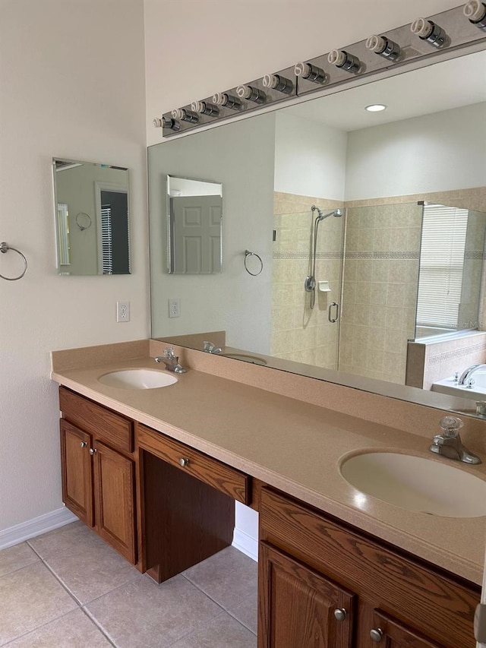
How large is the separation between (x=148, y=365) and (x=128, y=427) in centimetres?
62

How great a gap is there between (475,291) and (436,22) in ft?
2.51

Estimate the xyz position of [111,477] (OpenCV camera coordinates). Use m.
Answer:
(-0.56, 0.65, 2.04)

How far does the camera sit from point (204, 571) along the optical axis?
216cm

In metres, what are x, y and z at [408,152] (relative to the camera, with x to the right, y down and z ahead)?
(0.53, -0.55, 1.53)

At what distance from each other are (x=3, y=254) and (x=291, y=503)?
1.64m

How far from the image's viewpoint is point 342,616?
45.4 inches

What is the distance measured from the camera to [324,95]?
172cm

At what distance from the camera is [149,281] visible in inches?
104

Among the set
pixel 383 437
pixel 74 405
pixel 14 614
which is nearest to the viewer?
pixel 383 437

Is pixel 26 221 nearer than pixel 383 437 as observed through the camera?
No

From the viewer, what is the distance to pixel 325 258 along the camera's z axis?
181cm

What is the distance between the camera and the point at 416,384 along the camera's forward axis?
159cm

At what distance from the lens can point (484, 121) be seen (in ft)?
4.46

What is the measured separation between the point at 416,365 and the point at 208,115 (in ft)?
4.62

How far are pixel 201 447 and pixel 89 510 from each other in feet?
3.35

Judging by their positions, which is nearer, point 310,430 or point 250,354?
point 310,430

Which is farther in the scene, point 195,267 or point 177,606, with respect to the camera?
point 195,267

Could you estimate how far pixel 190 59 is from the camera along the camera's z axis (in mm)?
2223

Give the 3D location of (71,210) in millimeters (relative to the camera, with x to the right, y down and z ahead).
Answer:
(-814, -542, 2289)

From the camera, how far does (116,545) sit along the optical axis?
2.05m

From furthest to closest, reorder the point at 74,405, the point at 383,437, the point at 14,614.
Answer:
the point at 74,405 > the point at 14,614 > the point at 383,437

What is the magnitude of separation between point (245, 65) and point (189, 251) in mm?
901
